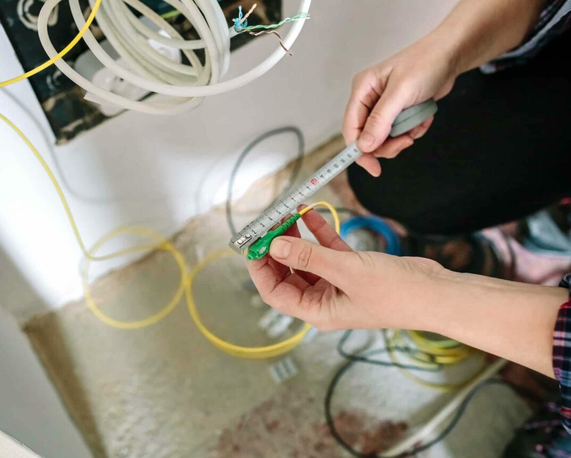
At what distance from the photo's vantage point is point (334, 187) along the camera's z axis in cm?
120

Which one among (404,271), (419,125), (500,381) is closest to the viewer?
(404,271)

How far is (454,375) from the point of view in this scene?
106 centimetres

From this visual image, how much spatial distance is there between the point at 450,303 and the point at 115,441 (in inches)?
30.3

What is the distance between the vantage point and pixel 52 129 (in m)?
0.69

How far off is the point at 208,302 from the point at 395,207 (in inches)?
19.0

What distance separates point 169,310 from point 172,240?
0.17 metres

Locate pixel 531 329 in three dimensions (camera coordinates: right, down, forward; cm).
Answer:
(26, 11, 50)

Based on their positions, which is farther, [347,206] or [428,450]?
[347,206]

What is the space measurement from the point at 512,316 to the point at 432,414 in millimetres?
601

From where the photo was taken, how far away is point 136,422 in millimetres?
977

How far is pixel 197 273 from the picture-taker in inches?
43.6

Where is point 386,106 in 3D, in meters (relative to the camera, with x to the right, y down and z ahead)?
(0.14, -0.17, 0.64)

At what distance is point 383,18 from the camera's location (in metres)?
0.99

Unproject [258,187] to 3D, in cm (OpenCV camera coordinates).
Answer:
(-7, -11, 119)

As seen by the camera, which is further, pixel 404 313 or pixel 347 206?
pixel 347 206

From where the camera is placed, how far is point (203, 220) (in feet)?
3.75

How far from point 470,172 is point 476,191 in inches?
1.4

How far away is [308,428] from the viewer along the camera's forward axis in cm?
99

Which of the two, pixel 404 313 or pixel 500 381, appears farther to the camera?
pixel 500 381

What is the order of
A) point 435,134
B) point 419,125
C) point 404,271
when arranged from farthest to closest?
point 435,134, point 419,125, point 404,271

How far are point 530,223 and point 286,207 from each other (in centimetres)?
83

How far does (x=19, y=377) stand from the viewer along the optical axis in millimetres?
744
